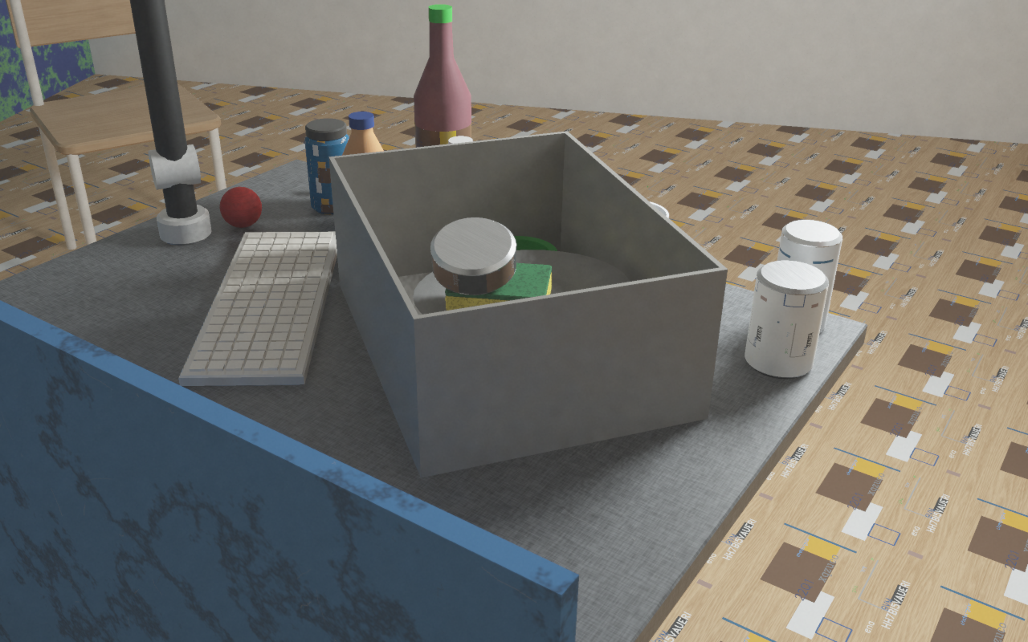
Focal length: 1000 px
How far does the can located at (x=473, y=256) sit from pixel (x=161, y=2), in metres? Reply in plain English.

The distance separating pixel (x=161, y=2) and the can located at (x=473, y=256) is roughly 0.55 metres.

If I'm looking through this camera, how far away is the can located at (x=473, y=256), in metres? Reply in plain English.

From the viewpoint of this photo, the can located at (x=473, y=256) is 0.98 metres away.

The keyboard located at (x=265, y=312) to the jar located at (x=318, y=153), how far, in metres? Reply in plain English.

The vector from the keyboard located at (x=265, y=312) to the jar located at (x=318, y=153) has a length of 0.32 metres.

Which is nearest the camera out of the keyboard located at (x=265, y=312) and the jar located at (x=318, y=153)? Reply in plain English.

Of the two, the keyboard located at (x=265, y=312) and the jar located at (x=318, y=153), the one nearest the camera is the keyboard.

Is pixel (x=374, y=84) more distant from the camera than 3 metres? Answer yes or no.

yes

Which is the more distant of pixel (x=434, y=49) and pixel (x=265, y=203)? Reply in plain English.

Seen from the camera, of pixel (x=434, y=49) and pixel (x=265, y=203) the further one is pixel (x=265, y=203).

